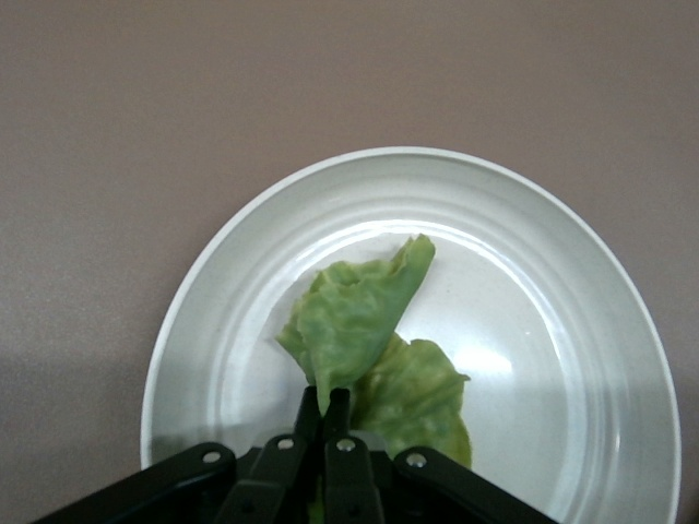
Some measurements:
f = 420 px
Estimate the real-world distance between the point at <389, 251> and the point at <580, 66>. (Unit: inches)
~6.5 in

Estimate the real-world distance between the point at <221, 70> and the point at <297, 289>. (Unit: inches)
~4.3 in

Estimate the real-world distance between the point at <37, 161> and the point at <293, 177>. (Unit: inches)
~4.0 in

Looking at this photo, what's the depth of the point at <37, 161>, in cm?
It's 16.6 cm away.

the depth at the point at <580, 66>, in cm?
The point at <580, 66> sits about 23.4 cm away.

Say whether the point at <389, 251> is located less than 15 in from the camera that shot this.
yep

